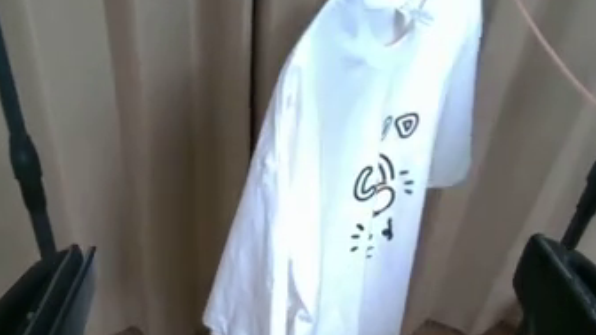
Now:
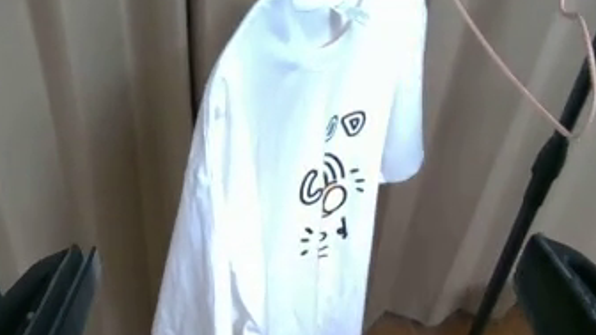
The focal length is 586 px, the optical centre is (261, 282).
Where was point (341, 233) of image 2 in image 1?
[386, 234]
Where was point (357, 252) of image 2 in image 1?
[400, 256]
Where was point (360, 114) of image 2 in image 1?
[414, 116]
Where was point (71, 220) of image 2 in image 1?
[129, 205]
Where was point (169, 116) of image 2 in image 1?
[229, 110]
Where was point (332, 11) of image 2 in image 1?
[397, 12]
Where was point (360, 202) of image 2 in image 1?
[407, 205]
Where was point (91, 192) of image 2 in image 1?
[148, 181]
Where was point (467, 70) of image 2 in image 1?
[527, 79]
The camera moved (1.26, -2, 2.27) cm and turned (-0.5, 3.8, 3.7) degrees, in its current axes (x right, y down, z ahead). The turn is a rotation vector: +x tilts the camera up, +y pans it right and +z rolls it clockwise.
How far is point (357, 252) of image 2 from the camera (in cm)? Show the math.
In image 1: (400, 256)
Lens distortion: small
Without the rotation = (400, 256) rotated by (0.5, -3.8, -3.7) degrees = (358, 244)
Disparity in y = 244 − 252 = -8 px, too small to triangulate
Depth ≈ 87.2 cm
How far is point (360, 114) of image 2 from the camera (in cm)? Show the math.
In image 1: (414, 116)
Lens distortion: small
Without the rotation = (414, 116) rotated by (0.5, -3.8, -3.7) degrees = (363, 105)
Disparity in y = 105 − 114 = -9 px, too small to triangulate
Depth ≈ 70.5 cm
